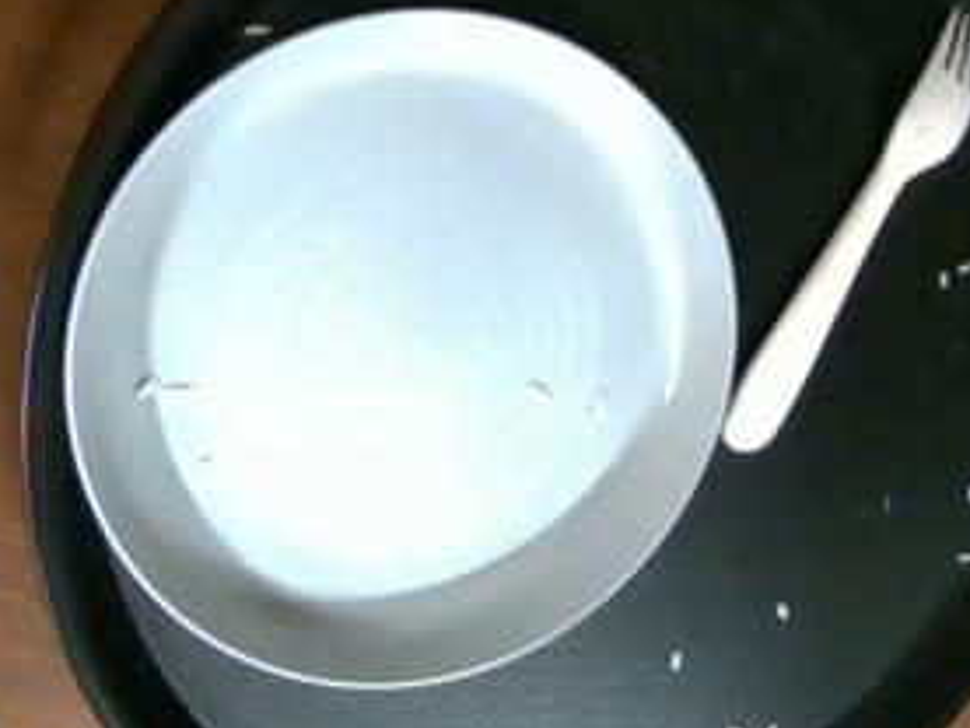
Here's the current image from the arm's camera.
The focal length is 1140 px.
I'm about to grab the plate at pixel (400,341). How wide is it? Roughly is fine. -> 187 millimetres
